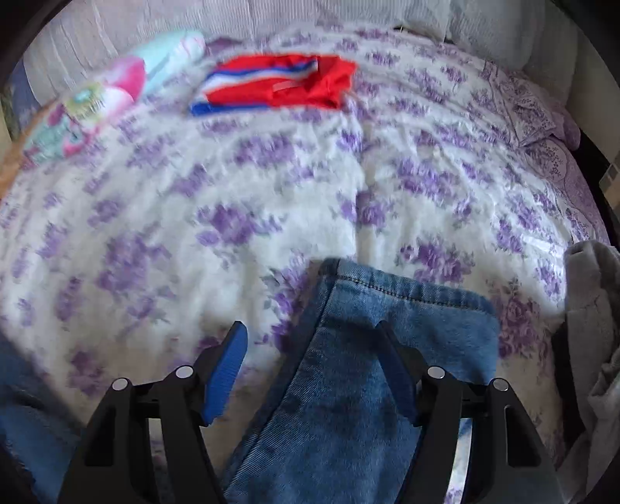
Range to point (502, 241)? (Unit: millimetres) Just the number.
176

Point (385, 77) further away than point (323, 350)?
Yes

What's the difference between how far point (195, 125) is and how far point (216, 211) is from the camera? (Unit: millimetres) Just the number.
74

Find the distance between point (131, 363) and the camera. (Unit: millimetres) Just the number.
111

